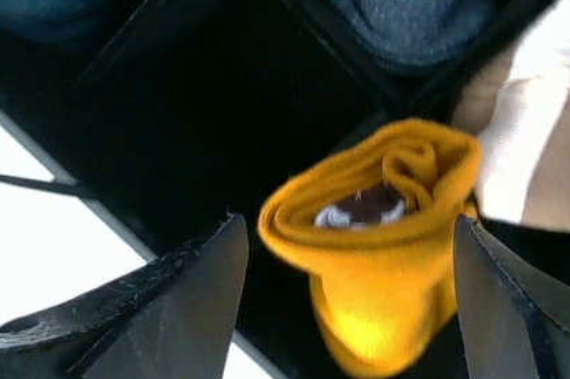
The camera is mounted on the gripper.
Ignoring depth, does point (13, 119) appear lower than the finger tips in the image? no
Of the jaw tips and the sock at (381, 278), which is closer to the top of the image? the jaw tips
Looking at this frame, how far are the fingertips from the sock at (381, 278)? around 2.2 centimetres
